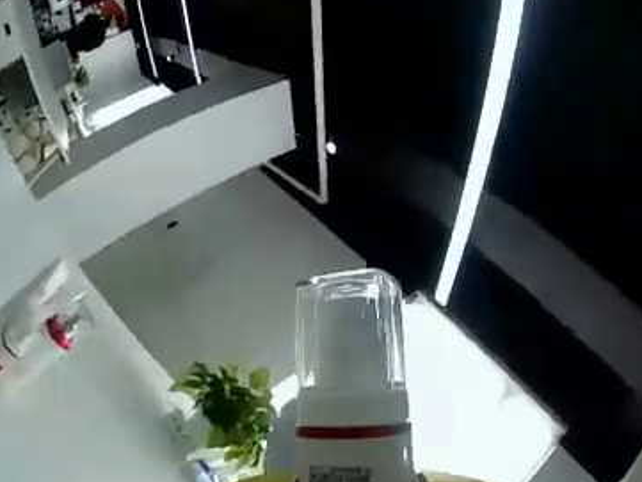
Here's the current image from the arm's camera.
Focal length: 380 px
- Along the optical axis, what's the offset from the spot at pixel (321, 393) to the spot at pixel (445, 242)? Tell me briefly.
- Depth difference is 2.71 meters.
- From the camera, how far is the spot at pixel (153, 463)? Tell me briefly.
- The camera is 0.67 meters from the spot at pixel (153, 463).
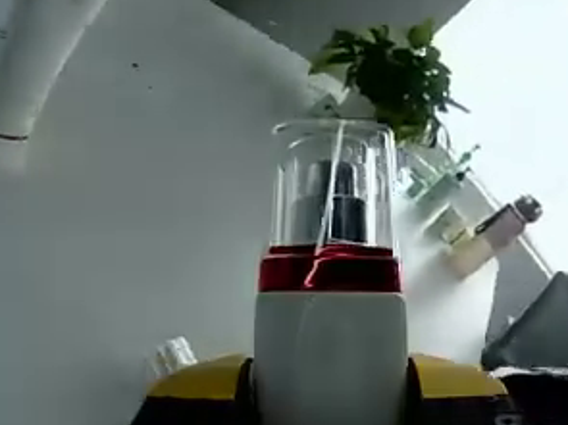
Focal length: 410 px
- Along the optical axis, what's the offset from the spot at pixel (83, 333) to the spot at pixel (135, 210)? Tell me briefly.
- Depth difference is 0.11 meters.
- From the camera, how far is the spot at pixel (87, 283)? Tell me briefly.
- The camera is 0.24 meters from the spot at pixel (87, 283).
